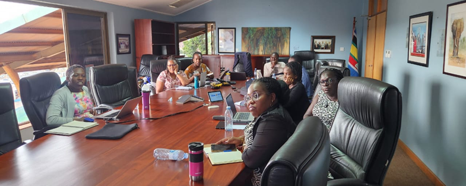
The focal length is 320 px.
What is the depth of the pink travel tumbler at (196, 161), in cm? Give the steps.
Endpoints: (195, 141), (196, 181)
Real span ~ 18.7 cm
Span in the image = sqrt((196 - 195)**2 + (181 - 141)**2) = 40 px
Depth = focal length * real span / span in the image = 320 * 18.7 / 40 = 149.6 cm
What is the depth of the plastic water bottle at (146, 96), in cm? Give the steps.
Endpoints: (145, 83), (146, 109)
Real span ~ 26.0 cm
Span in the image = sqrt((146 - 145)**2 + (109 - 83)**2) = 26 px
Depth = focal length * real span / span in the image = 320 * 26.0 / 26 = 320.0 cm
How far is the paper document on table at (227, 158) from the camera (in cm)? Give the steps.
Endpoints: (208, 157), (241, 155)
Real span ~ 19.3 cm
Span in the image = sqrt((241 - 208)**2 + (157 - 155)**2) = 33 px
Depth = focal length * real span / span in the image = 320 * 19.3 / 33 = 187.2 cm
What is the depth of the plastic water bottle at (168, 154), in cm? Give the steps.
Endpoints: (153, 153), (188, 156)
Real span ~ 20.2 cm
Span in the image = sqrt((188 - 153)**2 + (156 - 153)**2) = 35 px
Depth = focal length * real span / span in the image = 320 * 20.2 / 35 = 184.7 cm
